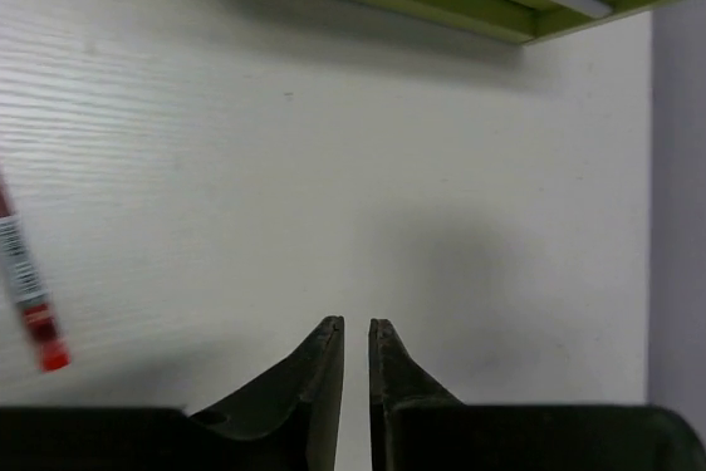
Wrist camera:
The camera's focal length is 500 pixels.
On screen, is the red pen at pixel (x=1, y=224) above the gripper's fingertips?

yes

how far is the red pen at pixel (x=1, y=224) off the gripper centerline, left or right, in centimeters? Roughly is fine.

13 cm to the left

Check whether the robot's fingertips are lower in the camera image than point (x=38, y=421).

no

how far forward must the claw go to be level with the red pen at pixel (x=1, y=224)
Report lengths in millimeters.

40 mm

